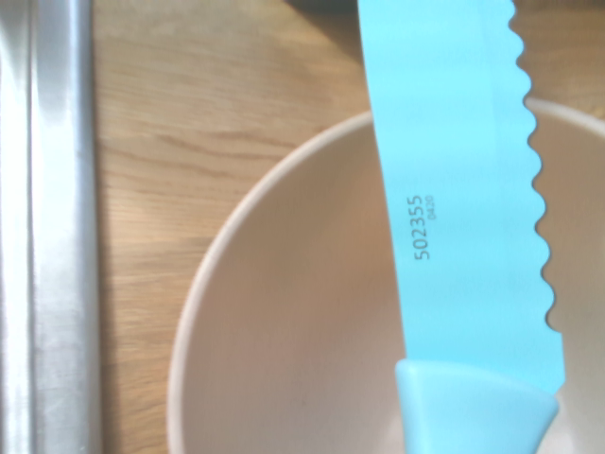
The photo places the spot at (x=50, y=17) at a depth of 28 cm.
Seen from the camera, the spot at (x=98, y=96) lies at a depth of 27 cm.
The camera is separated from the spot at (x=558, y=205) by 23 cm.
The distance from the camera to the spot at (x=151, y=399) is 25 cm.
The photo places the spot at (x=281, y=263) at a depth of 22 cm.
